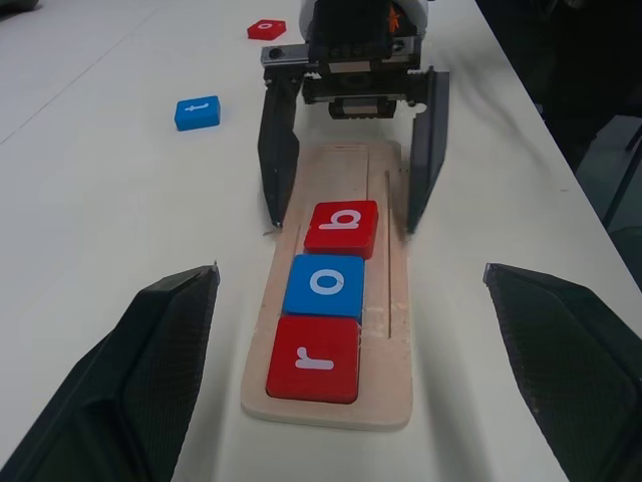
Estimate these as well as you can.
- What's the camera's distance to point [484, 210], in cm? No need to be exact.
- Around 20 cm.
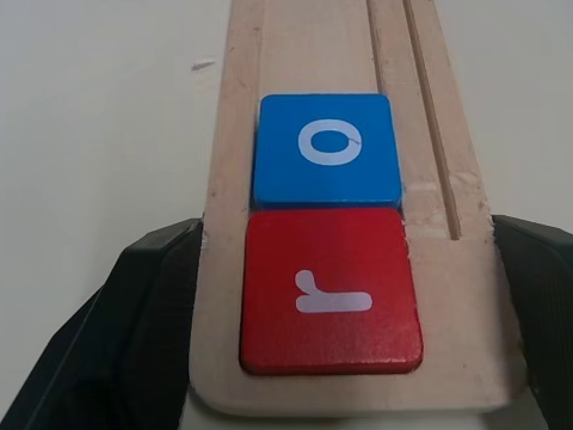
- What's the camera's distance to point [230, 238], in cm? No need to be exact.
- Around 9 cm.
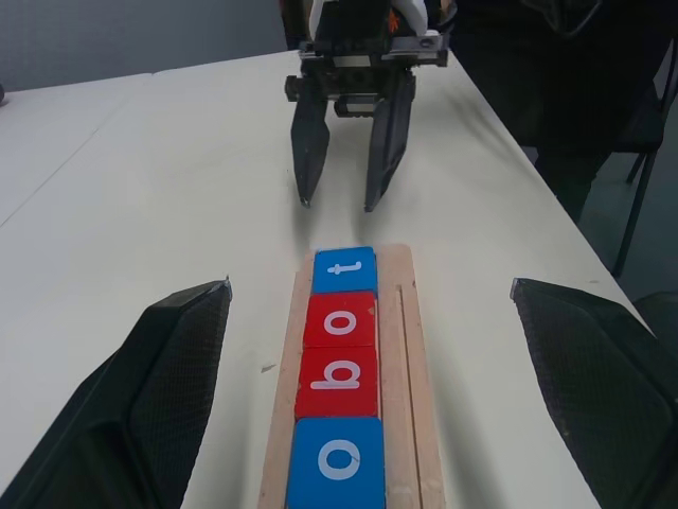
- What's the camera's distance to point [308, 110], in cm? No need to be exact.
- Around 22 cm.
